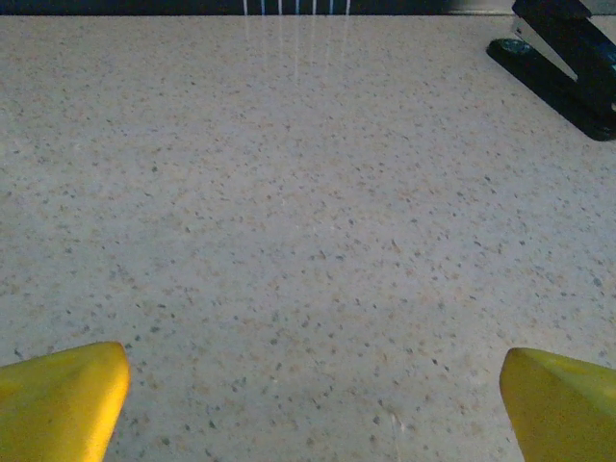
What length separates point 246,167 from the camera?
238 mm

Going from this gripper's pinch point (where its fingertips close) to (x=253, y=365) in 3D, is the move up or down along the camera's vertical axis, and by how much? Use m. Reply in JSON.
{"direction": "down", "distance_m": 0.022}

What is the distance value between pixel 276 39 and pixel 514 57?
0.22 meters

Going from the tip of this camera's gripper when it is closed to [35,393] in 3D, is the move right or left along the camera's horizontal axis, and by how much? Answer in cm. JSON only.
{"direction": "left", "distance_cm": 5.1}

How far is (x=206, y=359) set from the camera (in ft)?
0.52

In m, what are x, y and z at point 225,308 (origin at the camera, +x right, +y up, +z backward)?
(-0.038, -0.036, -0.174)

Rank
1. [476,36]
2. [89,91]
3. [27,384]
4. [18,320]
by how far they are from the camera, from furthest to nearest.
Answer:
1. [476,36]
2. [89,91]
3. [18,320]
4. [27,384]

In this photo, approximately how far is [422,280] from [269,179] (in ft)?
0.35

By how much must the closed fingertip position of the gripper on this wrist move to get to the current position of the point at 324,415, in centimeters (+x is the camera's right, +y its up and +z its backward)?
(0.5, -3.8, -5.2)

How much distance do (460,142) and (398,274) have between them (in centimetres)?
12.8

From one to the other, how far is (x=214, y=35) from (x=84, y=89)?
5.38 inches

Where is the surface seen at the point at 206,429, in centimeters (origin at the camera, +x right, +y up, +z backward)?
(-3.8, -7.5, -14.1)

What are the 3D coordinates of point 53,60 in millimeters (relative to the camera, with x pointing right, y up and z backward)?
(-221, 148, -322)

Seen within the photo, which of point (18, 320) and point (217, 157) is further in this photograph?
point (217, 157)

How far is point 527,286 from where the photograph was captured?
0.19m

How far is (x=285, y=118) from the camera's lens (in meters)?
0.28

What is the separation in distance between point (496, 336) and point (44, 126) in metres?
0.31

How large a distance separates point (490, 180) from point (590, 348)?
112 millimetres

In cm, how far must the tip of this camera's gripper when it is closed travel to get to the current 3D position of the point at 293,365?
6.9

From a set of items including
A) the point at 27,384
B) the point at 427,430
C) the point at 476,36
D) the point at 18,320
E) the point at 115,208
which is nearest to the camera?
the point at 27,384

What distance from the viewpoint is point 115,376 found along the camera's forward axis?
0.09 meters

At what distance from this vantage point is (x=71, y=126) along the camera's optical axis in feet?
0.85

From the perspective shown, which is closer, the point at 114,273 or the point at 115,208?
the point at 114,273

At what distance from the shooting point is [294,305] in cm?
17.6

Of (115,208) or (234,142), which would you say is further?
(234,142)

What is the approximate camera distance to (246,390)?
15.1cm

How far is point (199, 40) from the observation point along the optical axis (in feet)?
1.16
